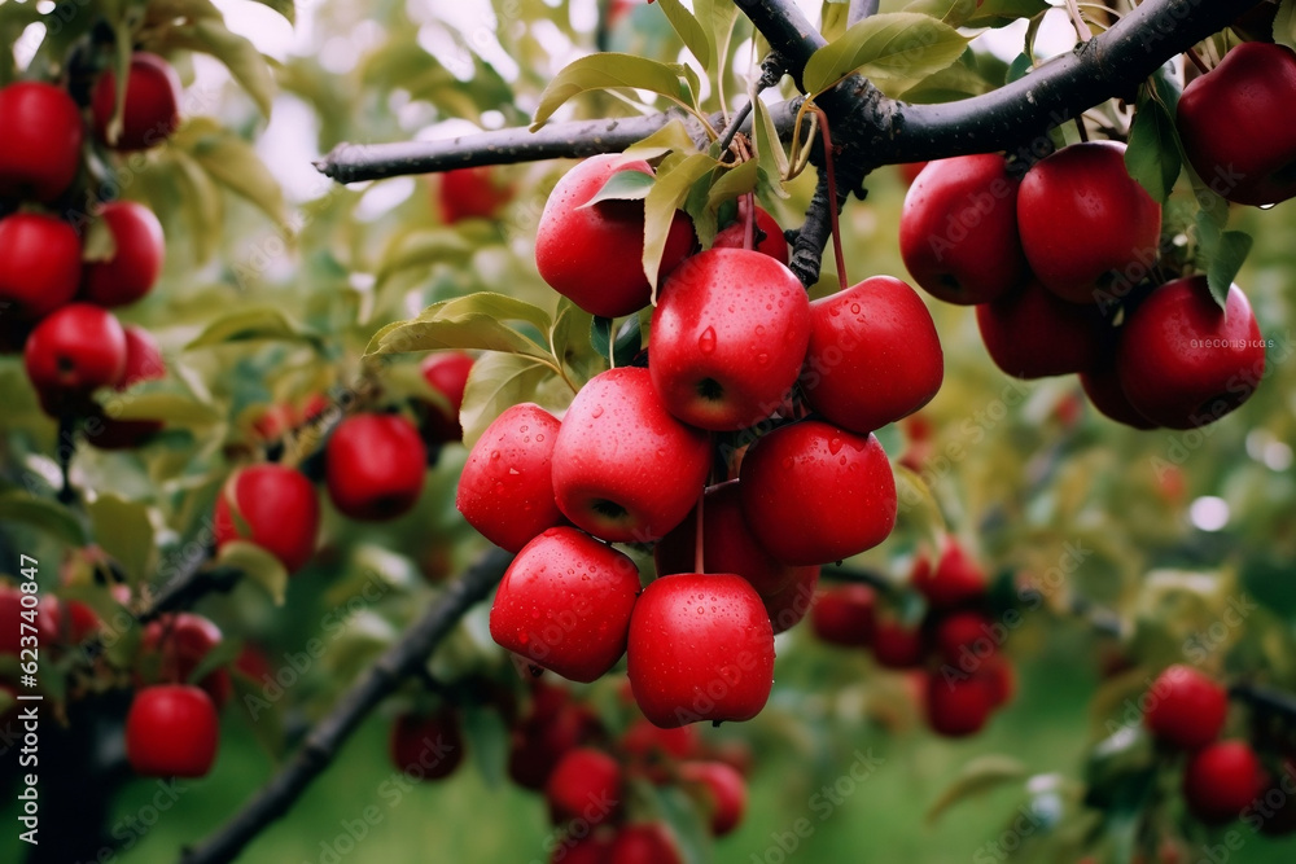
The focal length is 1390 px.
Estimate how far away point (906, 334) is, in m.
0.553
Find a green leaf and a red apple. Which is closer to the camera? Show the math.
Green leaf: pixel (467, 328), depth ≈ 58.5 cm
Red apple: pixel (729, 338), depth ≈ 50.8 cm
Depths: 50.8 < 58.5
Closer: red apple
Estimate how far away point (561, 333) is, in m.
0.609
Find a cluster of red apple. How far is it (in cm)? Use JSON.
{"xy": [690, 451], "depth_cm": 53.5}
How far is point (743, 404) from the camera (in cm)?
52.3
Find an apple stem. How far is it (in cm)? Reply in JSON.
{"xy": [832, 197], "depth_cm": 58.5}
